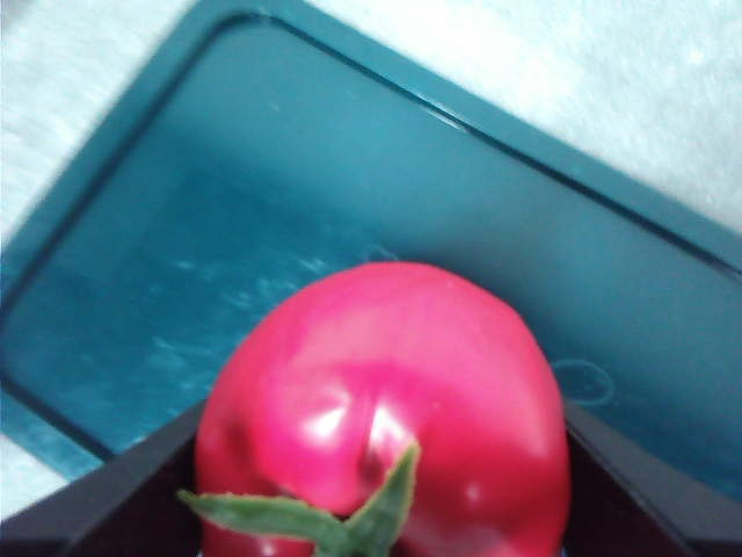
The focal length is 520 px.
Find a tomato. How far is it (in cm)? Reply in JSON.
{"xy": [387, 356], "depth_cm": 7.3}
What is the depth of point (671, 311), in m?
0.156
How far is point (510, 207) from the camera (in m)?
0.164
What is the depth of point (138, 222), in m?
0.166
